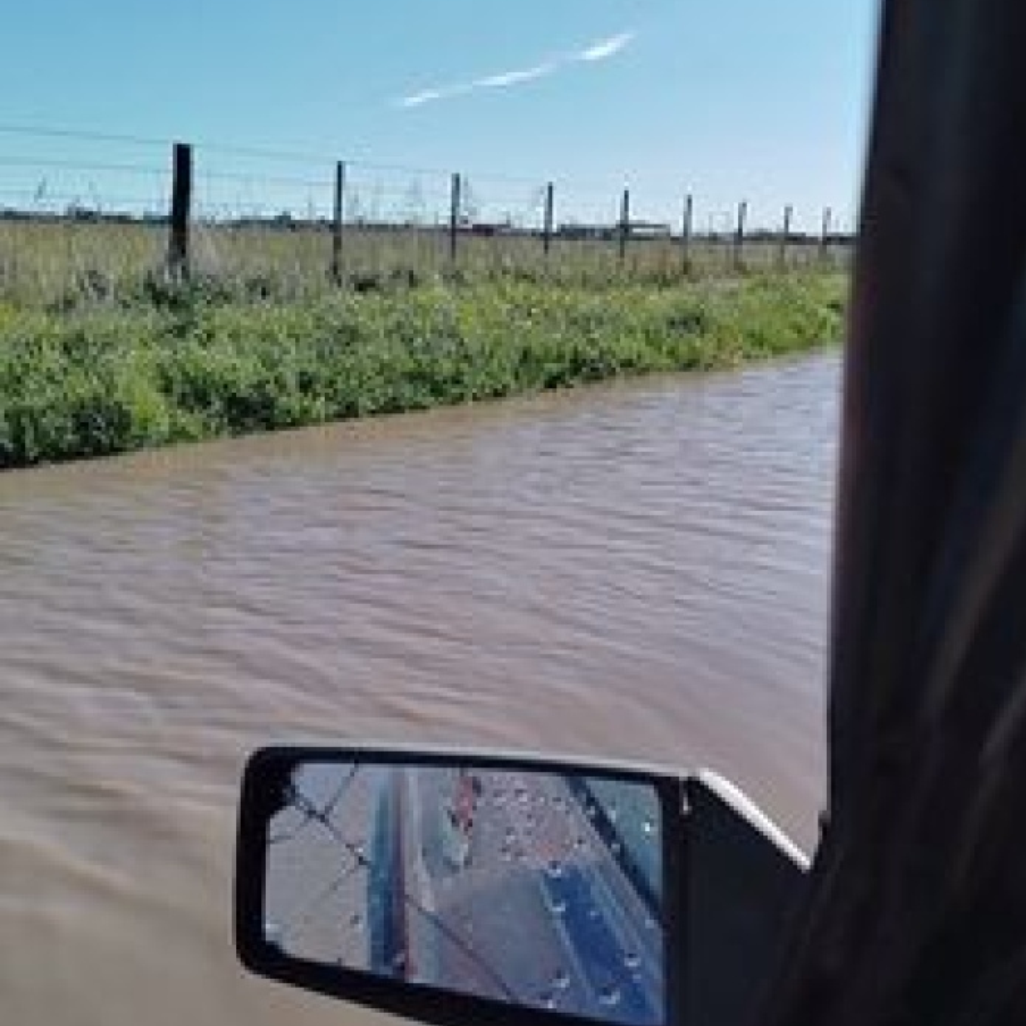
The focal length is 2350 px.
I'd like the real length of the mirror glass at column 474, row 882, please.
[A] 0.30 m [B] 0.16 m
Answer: [B]
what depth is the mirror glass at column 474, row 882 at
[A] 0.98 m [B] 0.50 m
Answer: [A]
